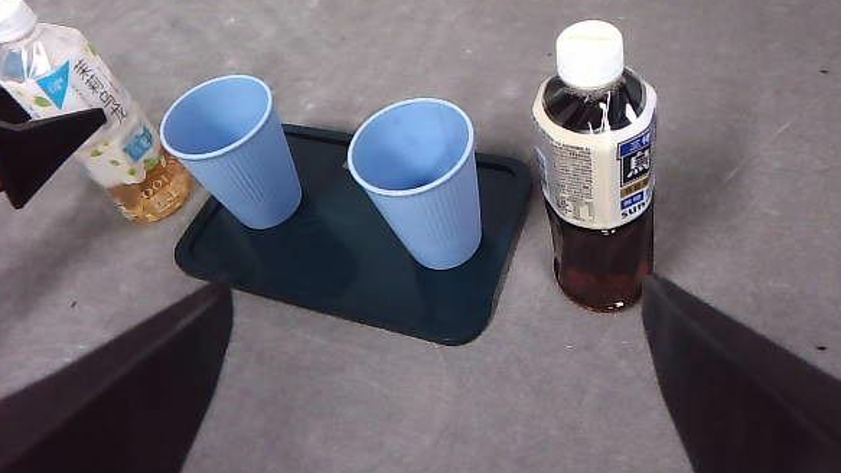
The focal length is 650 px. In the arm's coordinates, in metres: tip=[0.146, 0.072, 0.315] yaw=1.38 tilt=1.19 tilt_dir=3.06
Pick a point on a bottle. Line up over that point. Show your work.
Bottle: pixel (52, 71)
Where the gripper would land: below the picture
Gap right in the picture ≈ -0.302 m
Gap up in the picture ≈ 0.290 m
Picture right, in the arm's axes = (cos(yaw), sin(yaw)) = (cos(1.38), sin(1.38)) = (0.190, 0.982)
Picture up, in the arm's axes = (-sin(yaw), cos(yaw)) = (-0.982, 0.190)
Move = gap right × picture right + gap up × picture up = -0.302 × (0.190, 0.982) + 0.290 × (-0.982, 0.190) = (-0.342, -0.241) m
New position = tip + move = (0.146, 0.072) + (-0.342, -0.241) = (-0.196, -0.169) m
Length of the move = √((-0.342)² + (-0.241)²) = 0.418 m
Lined up before moving (within 0.02 m)? 0.418 ≥ 0.02, so no
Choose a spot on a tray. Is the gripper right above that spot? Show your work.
Tray: pixel (333, 260)
Where the gripper would land: below the picture
Gap right in the picture ≈ -0.154 m
Gap up in the picture ≈ 0.227 m
Picture right, in the arm's axes = (cos(yaw), sin(yaw)) = (cos(1.38), sin(1.38)) = (0.190, 0.982)
Picture up, in the arm's axes = (-sin(yaw), cos(yaw)) = (-0.982, 0.190)
Move = gap right × picture right + gap up × picture up = -0.154 × (0.190, 0.982) + 0.227 × (-0.982, 0.190) = (-0.252, -0.108) m
New position = tip + move = (0.146, 0.072) + (-0.252, -0.108) = (-0.106, -0.036) m
Length of the move = √((-0.252)² + (-0.108)²) = 0.274 m
Lined up (within 0.02 m)? 0.274 ≥ 0.02, so no
